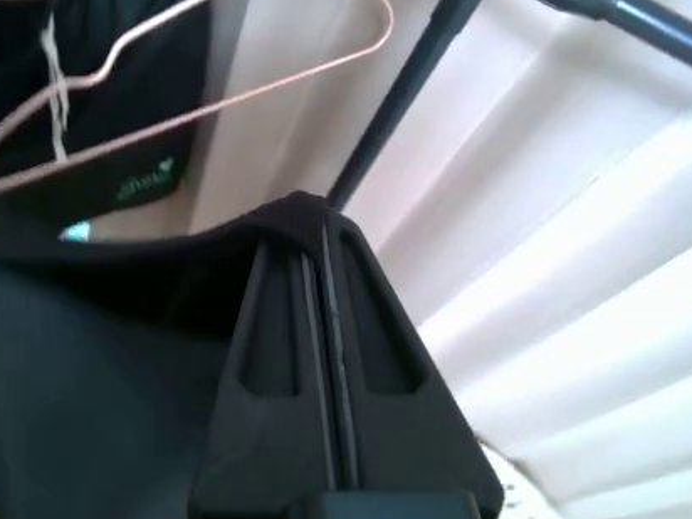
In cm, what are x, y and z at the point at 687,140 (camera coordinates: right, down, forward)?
(32.9, -11.7, 57.5)

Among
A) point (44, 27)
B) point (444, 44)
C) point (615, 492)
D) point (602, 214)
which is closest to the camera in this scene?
point (444, 44)

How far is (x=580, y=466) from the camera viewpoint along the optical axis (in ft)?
3.652

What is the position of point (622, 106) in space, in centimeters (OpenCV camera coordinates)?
(26.7, -15.0, 56.9)

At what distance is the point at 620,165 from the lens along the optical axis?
0.618 meters

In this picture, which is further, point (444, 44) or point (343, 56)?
point (343, 56)

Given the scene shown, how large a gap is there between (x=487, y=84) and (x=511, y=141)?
78 mm

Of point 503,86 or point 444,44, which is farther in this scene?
point 503,86

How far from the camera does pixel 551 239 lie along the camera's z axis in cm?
72.7

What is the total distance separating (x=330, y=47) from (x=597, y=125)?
0.951 feet

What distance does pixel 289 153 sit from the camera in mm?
741

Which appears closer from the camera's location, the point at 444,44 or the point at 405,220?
the point at 444,44

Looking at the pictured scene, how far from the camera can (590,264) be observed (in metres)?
0.734

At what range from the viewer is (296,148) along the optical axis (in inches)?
28.84

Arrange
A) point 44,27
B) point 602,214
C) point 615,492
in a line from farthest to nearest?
point 615,492 → point 602,214 → point 44,27

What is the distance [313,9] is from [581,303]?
532 millimetres

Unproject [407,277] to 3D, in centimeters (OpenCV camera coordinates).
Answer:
(9.2, 2.9, 87.9)

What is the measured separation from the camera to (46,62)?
53.7 centimetres

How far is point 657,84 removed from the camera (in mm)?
543

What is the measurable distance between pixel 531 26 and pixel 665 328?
45.3 centimetres

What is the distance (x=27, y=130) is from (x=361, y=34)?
15.87 inches

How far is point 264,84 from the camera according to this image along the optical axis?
662 millimetres

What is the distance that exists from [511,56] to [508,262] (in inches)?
12.27
